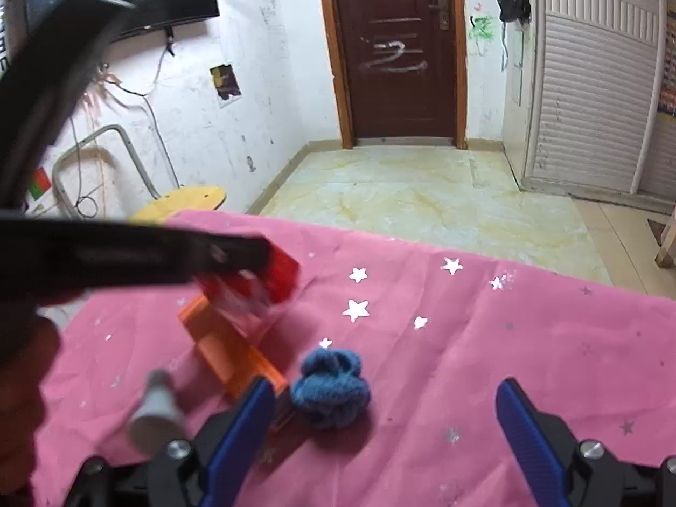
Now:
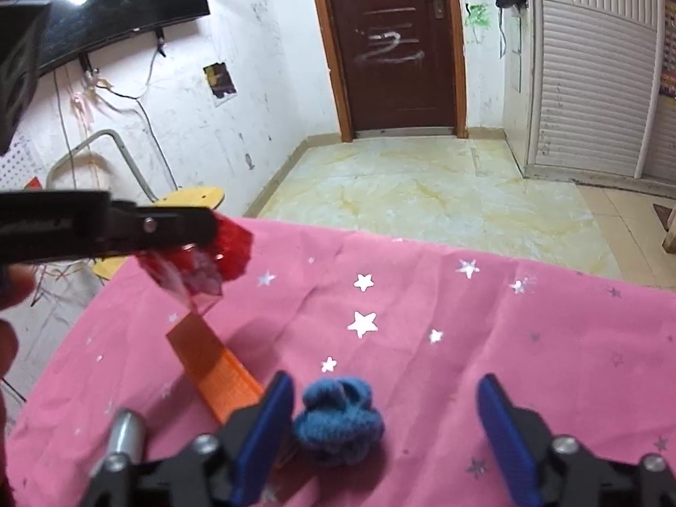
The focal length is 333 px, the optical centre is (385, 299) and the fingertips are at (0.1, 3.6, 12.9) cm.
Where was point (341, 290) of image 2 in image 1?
[338, 281]
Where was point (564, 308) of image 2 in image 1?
[538, 303]
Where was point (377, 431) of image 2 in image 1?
[365, 397]
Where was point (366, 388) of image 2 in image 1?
[356, 359]
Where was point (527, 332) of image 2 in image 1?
[503, 322]
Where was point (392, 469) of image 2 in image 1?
[377, 434]
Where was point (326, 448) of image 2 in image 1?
[320, 410]
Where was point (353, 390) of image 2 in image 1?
[345, 360]
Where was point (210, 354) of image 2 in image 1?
[218, 332]
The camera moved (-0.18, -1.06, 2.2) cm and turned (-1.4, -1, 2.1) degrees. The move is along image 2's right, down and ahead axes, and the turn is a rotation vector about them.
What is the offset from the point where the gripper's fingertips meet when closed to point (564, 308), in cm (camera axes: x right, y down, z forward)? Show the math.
Same point in image 1: (538, 303)
Lens distortion: too large to triangulate
Depth by eye: about 16.1 cm
Right of the camera: about 9.7 cm
Down from the camera: about 0.5 cm
Offset = (right, down, depth) - fingertips = (9.7, 0.5, 16.1) - (0.1, 3.6, 12.9) = (9.6, -3.1, 3.2) cm
Between the fingers? no
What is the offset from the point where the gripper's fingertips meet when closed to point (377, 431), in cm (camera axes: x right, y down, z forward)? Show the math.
Same point in image 1: (365, 397)
Lens distortion: too large to triangulate
Depth by eye: about 11.9 cm
Right of the camera: about -0.3 cm
Down from the camera: about 5.0 cm
Offset = (right, down, depth) - fingertips = (-0.3, 5.0, 11.9) - (0.1, 3.6, 12.9) = (-0.4, 1.4, -1.0) cm
Between the fingers? maybe
